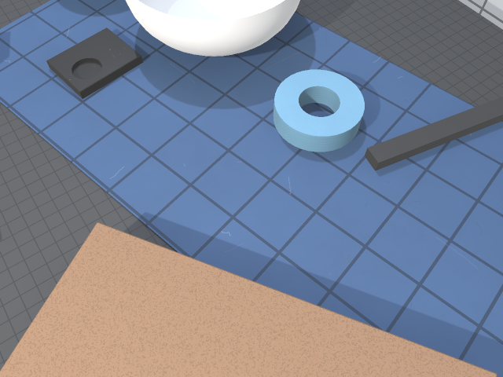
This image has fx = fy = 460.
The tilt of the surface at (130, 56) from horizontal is 1°.
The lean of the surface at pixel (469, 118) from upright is 90°.
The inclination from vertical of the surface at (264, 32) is 14°.
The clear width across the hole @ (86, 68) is 2.6 centimetres.
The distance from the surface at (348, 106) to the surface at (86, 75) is 22.0 centimetres.
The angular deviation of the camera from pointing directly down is 32°.
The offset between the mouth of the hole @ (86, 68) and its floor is 0.4 centimetres.
